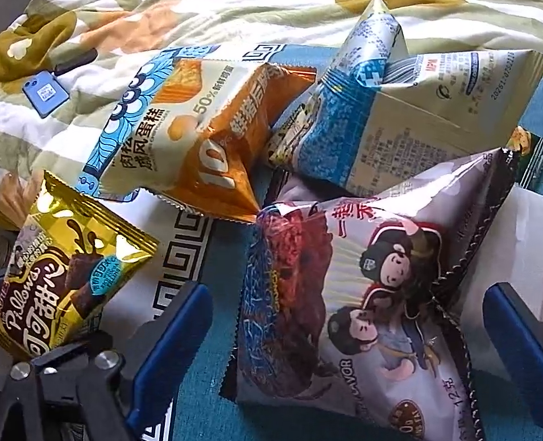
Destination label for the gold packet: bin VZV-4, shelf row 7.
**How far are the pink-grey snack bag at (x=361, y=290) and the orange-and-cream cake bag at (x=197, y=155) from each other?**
10.0 centimetres

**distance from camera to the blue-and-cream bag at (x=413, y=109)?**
11.3 centimetres

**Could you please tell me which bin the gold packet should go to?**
The gold packet should go to bin VZV-4.

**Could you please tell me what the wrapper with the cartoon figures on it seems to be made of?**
It seems to be made of thin, flexible plastic film.

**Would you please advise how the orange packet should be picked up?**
Grip it gently so that the contents are not crushed and the wrapper does not tear.

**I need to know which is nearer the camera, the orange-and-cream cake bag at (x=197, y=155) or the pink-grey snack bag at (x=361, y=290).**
the pink-grey snack bag

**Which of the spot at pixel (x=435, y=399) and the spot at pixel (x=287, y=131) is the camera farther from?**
the spot at pixel (x=287, y=131)

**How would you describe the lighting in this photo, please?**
Bright, with shiny reflections on the wrappers

